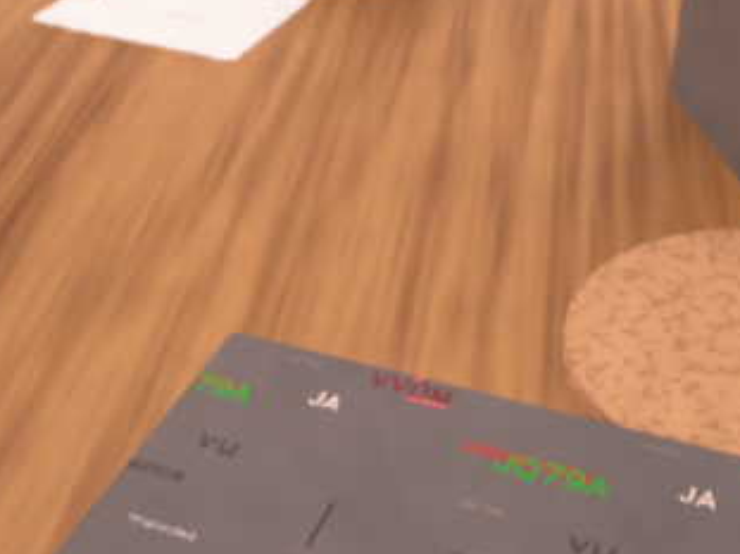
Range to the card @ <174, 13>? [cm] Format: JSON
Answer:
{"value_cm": 44.8}
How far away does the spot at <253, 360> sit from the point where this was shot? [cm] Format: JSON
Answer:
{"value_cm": 26.4}
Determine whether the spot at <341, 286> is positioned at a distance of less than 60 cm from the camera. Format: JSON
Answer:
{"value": true}
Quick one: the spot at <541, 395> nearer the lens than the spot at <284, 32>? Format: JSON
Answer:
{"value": true}
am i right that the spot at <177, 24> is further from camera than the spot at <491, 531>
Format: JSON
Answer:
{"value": true}
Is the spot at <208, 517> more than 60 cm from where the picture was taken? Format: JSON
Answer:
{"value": false}
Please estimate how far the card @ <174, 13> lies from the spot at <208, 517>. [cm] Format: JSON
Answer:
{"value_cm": 26.3}
